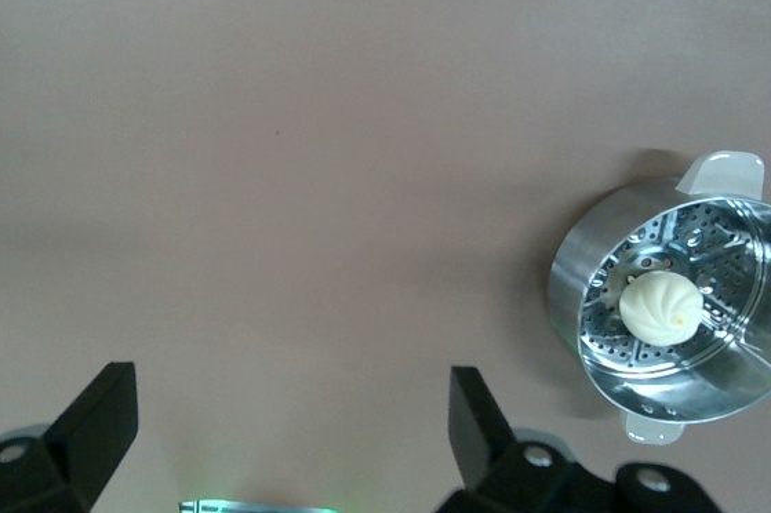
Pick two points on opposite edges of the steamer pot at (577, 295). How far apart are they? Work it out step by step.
Physical span ≈ 28.2 cm
Endpoints: (659, 179), (659, 443)
Apparent span = 443 - 179 = 264 px
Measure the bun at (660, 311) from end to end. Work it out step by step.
Physical span ≈ 8.0 cm
Endpoints: (660, 270), (660, 346)
Apparent span = 346 - 270 = 76 px
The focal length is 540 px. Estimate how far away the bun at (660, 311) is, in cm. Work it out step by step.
Distance from the camera = focal length × physical span / apparent span = 540 × 8.0 / 76 = 56.8 cm
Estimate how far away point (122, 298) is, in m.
0.58
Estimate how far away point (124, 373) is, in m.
0.14
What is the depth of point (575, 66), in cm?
52.2
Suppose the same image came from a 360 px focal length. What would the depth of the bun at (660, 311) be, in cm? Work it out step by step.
Distance from the camera = focal length × physical span / apparent span = 360 × 8.0 / 76 = 37.9 cm
